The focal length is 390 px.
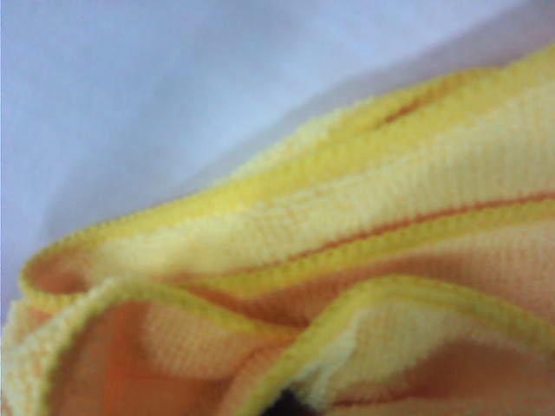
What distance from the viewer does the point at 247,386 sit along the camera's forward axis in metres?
0.09

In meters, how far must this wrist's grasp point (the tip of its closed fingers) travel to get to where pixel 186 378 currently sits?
0.02

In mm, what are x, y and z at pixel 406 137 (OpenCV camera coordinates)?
(26, -15, 84)

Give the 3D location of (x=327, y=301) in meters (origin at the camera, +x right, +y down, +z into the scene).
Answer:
(0.011, 0.023, 0.095)

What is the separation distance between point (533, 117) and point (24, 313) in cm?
12.4

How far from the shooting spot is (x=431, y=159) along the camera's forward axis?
0.08 meters

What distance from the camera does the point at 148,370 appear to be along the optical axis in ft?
0.32

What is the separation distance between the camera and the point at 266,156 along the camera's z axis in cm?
9.2

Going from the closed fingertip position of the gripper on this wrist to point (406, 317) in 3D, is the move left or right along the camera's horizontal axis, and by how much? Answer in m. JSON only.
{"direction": "right", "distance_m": 0.037}

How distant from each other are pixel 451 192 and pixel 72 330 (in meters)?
0.09

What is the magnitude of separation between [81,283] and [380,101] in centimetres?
8.6

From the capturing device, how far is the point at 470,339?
0.291ft

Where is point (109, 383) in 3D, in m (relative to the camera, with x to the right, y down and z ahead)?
(-0.041, 0.042, 0.094)

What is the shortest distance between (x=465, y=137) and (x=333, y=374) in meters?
0.06

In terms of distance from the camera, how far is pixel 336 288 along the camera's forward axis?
3.70 inches

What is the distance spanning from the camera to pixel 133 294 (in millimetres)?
92

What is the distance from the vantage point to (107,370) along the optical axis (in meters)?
0.09

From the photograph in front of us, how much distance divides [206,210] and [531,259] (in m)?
0.07

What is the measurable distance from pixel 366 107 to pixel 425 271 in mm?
40

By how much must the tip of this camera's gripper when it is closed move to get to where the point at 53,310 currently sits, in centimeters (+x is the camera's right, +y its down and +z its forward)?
(-4.8, -1.1, 0.3)

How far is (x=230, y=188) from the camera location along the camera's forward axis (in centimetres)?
9.2
